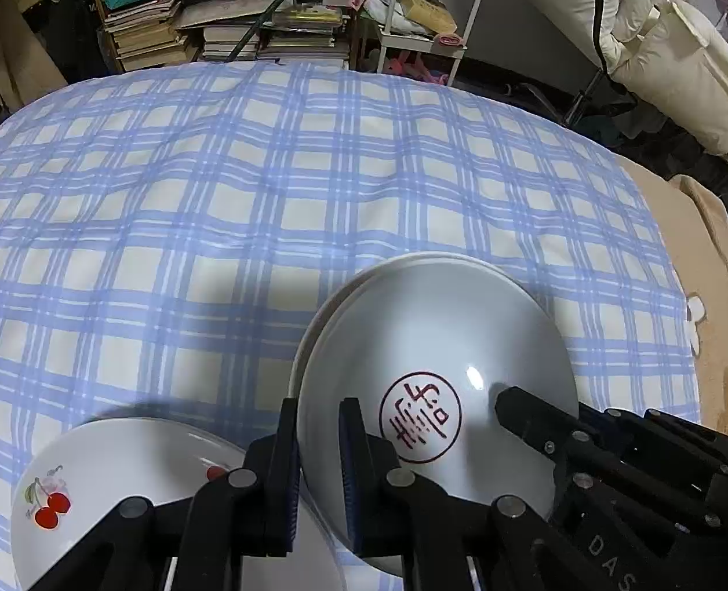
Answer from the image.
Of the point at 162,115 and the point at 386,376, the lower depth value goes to the point at 386,376.
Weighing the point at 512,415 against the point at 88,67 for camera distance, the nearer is the point at 512,415.
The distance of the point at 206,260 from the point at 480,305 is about 0.16 m.
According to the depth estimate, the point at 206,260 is 0.20 m from the camera.
